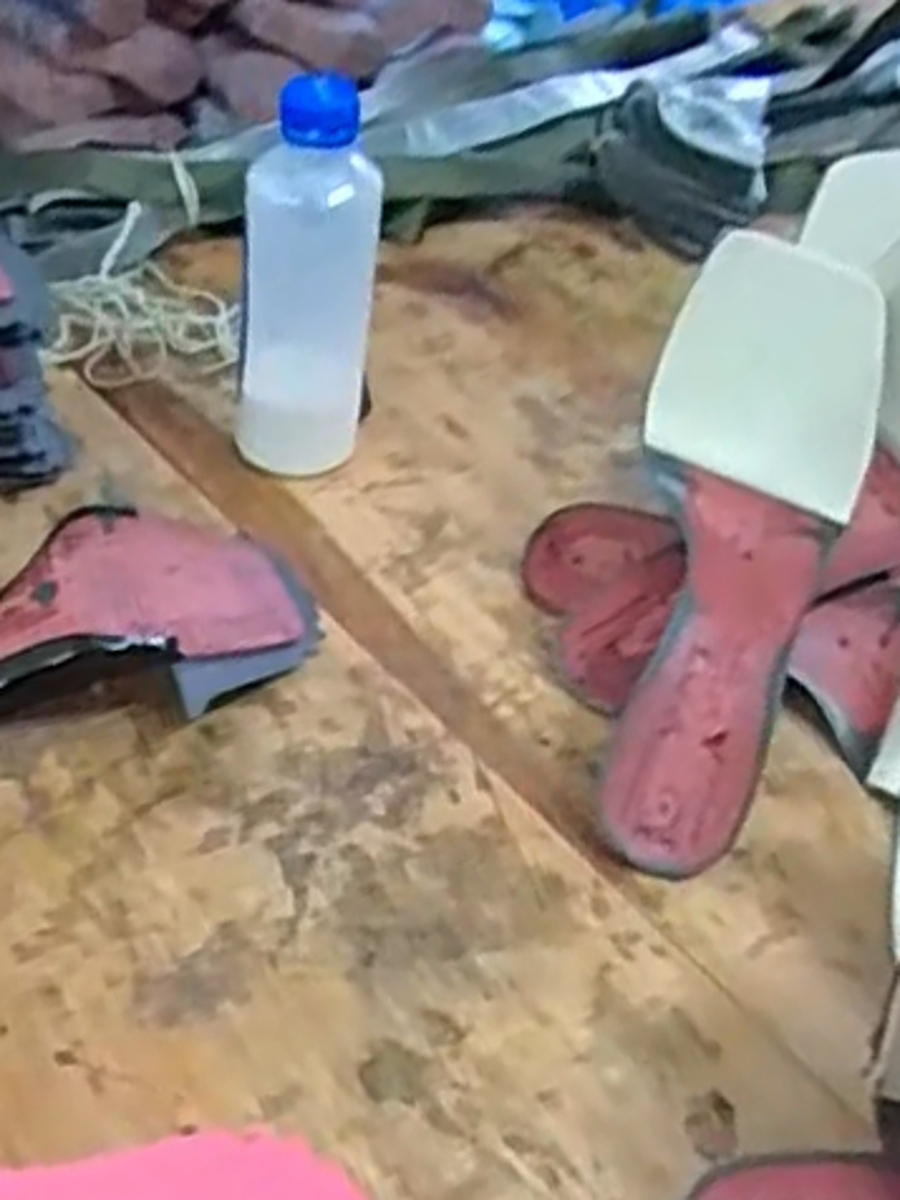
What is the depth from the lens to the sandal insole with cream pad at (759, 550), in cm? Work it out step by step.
Edges: (804, 247), (647, 870)
Actual size across the line of sight ≈ 24.4 cm
Apparent size = √((804 − 647)² + (870 − 247)²) = 642 px
Focal length ≈ 1410 px
Distance = focal length × actual size ÷ apparent size = 1410 × 24.4 ÷ 642 = 53.6 cm
